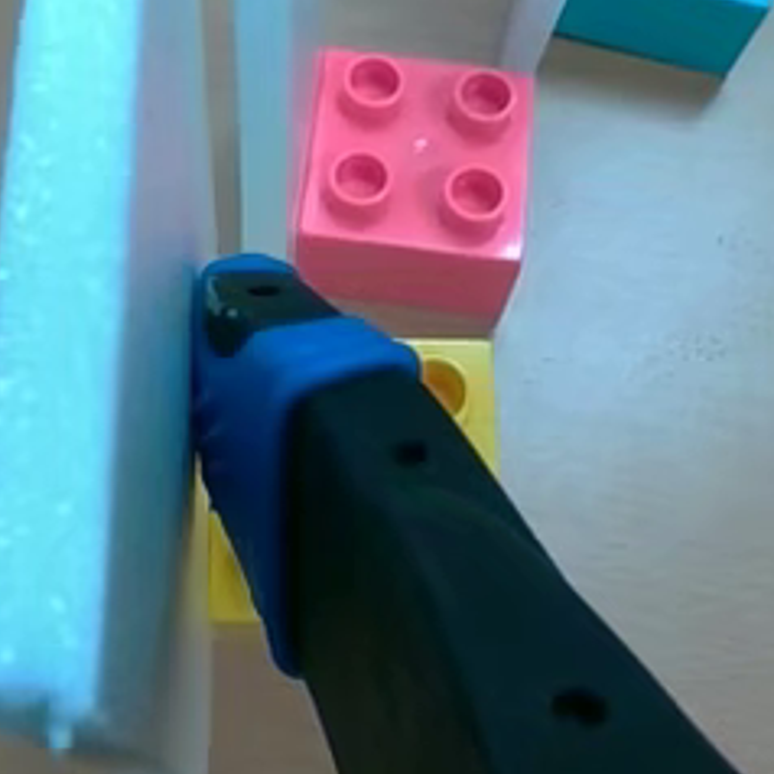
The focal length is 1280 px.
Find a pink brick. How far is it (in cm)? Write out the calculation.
Position in the image: (414, 167)
Opposite edges: (399, 305), (435, 64)
Size in pixels = sqrt((435 - 399)^2 + (305 - 64)^2) = 244 px
Actual size: about 3.7 cm
Depth = focal length * actual size / size in pixels = 1280 * 3.7 / 244 = 19.4 cm
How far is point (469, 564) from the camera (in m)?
0.075
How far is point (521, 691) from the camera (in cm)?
6.5
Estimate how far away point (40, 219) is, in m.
0.073
